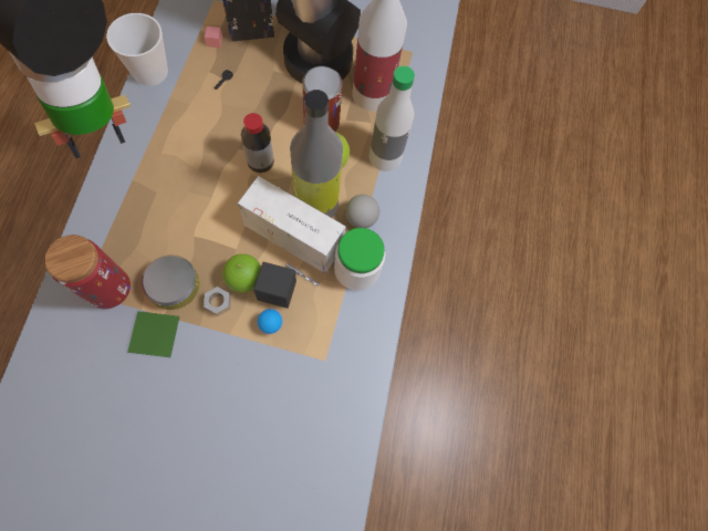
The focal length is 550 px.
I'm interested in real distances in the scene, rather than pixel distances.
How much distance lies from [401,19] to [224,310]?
1.745ft

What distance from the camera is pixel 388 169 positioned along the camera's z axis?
3.254 feet

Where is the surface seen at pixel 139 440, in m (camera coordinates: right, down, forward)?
(-0.320, 0.262, 0.823)

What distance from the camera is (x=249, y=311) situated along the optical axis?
2.944 feet

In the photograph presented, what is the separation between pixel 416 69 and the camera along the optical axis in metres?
1.07

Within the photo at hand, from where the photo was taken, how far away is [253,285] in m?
0.88

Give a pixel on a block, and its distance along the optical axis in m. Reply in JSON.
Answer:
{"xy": [214, 37], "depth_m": 1.036}

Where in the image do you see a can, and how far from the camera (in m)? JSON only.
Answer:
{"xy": [170, 282], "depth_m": 0.868}

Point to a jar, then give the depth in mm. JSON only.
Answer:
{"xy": [358, 259], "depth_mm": 834}

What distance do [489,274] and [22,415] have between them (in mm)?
1315

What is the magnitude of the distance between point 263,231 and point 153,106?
0.34 metres

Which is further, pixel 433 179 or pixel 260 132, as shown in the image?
pixel 433 179

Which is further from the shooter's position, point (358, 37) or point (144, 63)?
point (144, 63)

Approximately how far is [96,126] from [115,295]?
0.29 meters

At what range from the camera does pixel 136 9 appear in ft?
6.51

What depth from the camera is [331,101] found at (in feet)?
2.98

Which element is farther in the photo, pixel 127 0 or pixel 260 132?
pixel 127 0

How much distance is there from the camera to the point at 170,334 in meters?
0.87

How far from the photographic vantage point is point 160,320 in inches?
34.65

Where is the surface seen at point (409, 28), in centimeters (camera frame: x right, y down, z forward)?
(11.2, -47.6, 110.6)

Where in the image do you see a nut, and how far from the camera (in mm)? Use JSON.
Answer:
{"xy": [214, 294], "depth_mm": 889}
